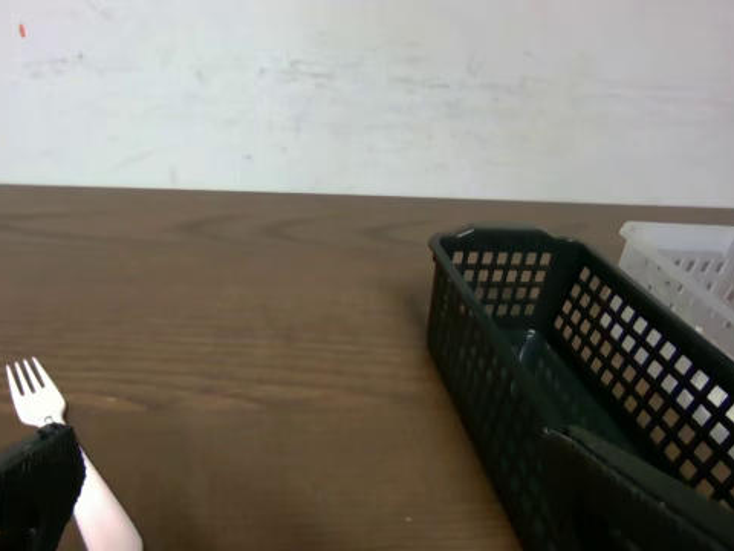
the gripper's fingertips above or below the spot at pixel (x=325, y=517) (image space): above
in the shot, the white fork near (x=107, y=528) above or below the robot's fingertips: below
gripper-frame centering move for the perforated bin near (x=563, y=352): 19.8 centimeters right, 14.8 centimeters down
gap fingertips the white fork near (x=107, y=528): 19.7 centimeters
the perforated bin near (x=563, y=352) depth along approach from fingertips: 24.5 centimeters
